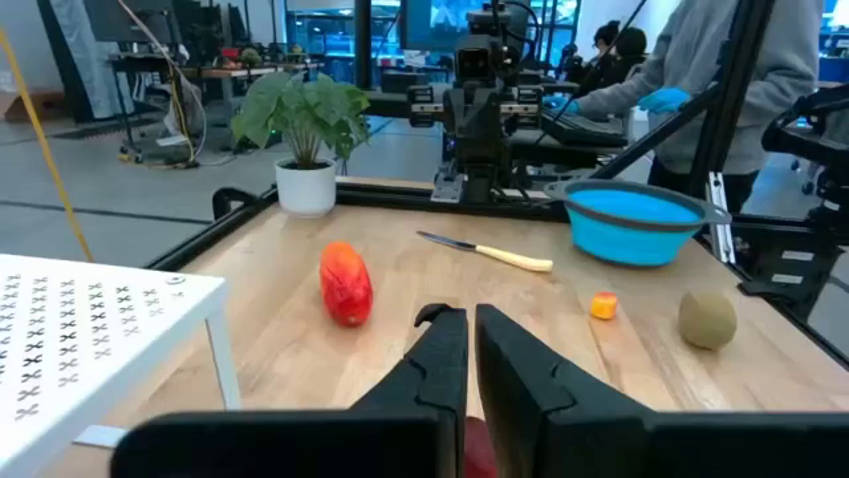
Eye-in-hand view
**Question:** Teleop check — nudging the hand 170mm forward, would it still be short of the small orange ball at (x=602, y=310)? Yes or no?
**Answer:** Yes.

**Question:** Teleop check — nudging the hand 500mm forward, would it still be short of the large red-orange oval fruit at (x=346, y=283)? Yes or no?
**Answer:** No.

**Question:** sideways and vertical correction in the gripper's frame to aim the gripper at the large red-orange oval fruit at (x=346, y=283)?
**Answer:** 0.091m left and 0.127m down.

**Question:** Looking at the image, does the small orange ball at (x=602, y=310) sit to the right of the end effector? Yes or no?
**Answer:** Yes.

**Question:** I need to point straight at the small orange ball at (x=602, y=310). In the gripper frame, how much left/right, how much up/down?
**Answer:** 0.178m right and 0.170m down.

